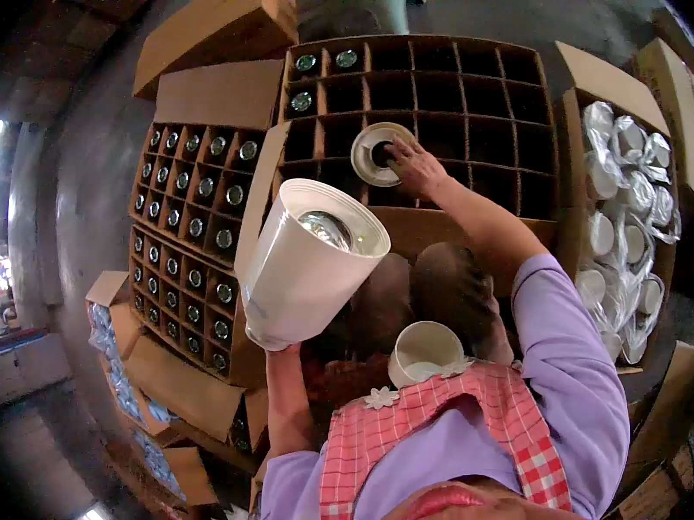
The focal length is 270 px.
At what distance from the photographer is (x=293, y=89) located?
1.892 feet

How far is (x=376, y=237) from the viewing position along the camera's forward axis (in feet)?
1.08

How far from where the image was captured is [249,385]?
696 mm

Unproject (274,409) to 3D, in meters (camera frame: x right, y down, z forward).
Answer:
(-0.114, 0.235, 0.367)

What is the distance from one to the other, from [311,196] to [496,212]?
259 millimetres

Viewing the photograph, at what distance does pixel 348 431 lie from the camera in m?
0.26

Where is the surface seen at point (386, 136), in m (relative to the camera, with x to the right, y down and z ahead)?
(0.081, -0.252, 0.503)

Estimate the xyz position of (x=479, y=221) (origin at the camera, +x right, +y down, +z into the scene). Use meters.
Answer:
(0.196, -0.058, 0.362)

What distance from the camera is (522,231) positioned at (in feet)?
1.04

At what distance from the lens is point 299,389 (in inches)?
15.35

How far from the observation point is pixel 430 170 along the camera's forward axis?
425 millimetres

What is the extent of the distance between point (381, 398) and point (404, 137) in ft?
1.50

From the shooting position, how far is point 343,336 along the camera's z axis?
1.466 ft

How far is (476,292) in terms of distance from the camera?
0.37 metres
